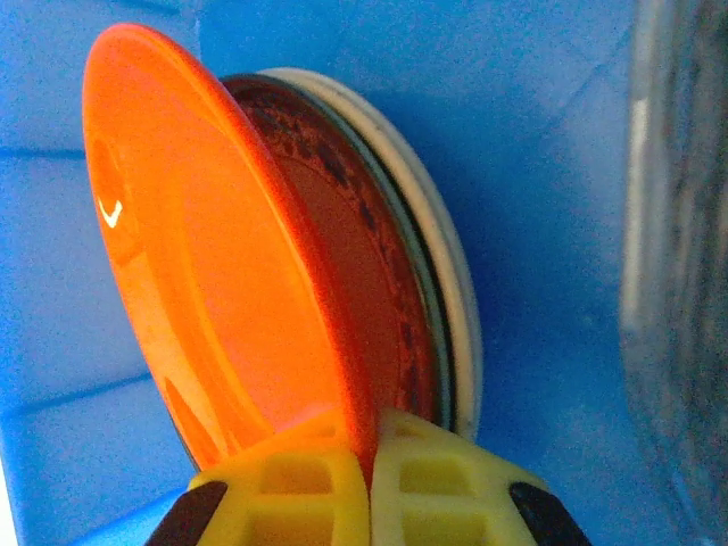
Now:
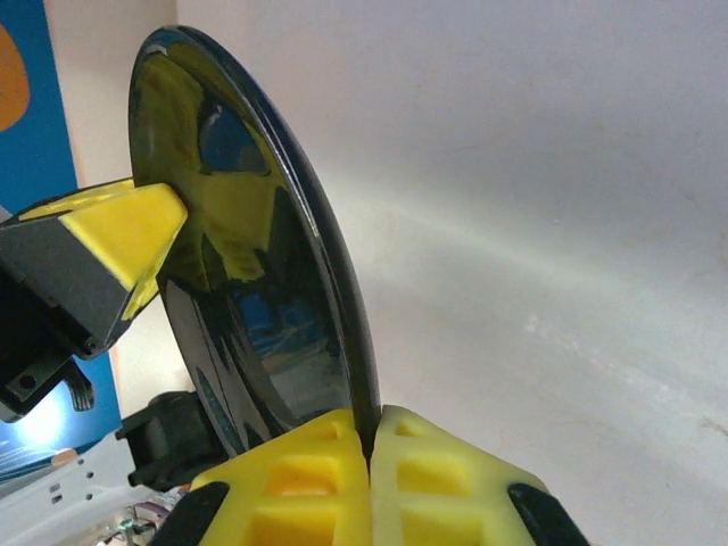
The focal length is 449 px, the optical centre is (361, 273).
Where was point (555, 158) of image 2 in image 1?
out of view
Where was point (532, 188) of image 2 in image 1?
out of view
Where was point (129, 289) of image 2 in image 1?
moved
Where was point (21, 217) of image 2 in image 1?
moved
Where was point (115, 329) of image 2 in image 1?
moved
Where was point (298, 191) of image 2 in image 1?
moved
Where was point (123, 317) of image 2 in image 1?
moved
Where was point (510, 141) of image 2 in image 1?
out of view
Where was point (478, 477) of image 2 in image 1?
on the gripper
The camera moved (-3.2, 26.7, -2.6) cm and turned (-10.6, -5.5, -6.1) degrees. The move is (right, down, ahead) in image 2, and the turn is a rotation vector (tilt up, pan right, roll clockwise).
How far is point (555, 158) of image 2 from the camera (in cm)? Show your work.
Match in image 1: out of view, so can't triangulate
Depth: about 19.9 cm
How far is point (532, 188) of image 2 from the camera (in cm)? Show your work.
Match in image 1: out of view, so can't triangulate
Depth: about 21.0 cm
